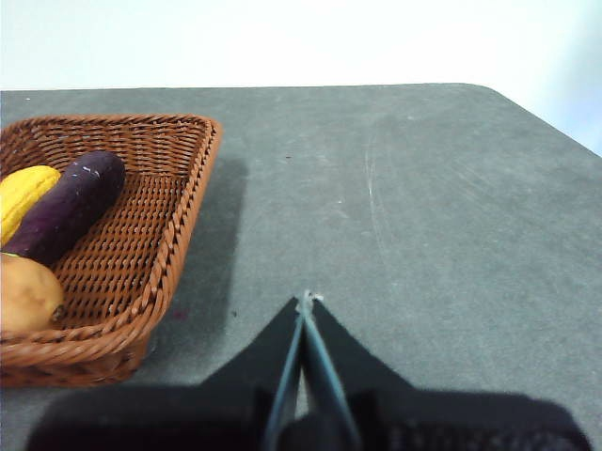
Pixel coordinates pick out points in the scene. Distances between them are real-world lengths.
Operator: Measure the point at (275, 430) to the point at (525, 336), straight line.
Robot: around 25.3 centimeters
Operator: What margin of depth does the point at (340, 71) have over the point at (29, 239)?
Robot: around 42.8 centimeters
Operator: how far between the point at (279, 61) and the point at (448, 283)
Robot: around 50.3 centimeters
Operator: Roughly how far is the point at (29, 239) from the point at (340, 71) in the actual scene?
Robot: around 55.7 centimeters
